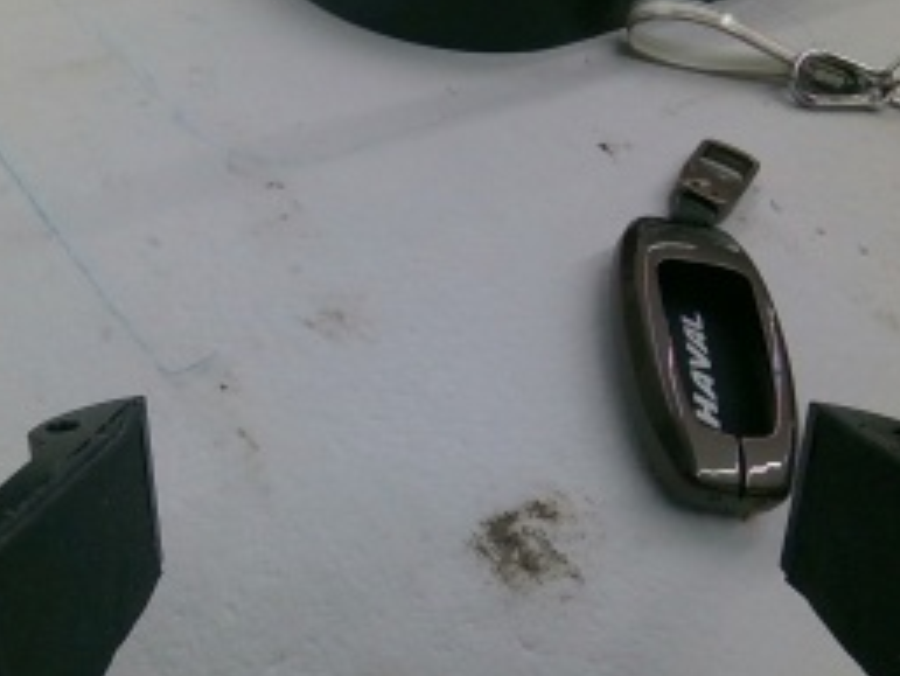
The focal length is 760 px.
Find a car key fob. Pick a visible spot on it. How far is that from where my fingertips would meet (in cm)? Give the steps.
Where the fingertips would meet: pixel (461, 450), depth ≈ 11.4 cm
Car key fob: pixel (702, 334), depth ≈ 19.2 cm
Forward = object depth - fingertip depth = 19.2 - 11.4 = 7.8 cm
Right of the fingertips ≈ 6.8 cm
Down from the fingertips ≈ -2.4 cm
Total distance = √(forward² + right² + down²) = √(7.8² + 6.8² + (-2.4)²) = 10.6 cm
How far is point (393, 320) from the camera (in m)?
0.195
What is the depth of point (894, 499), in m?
0.080
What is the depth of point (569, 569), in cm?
15.8
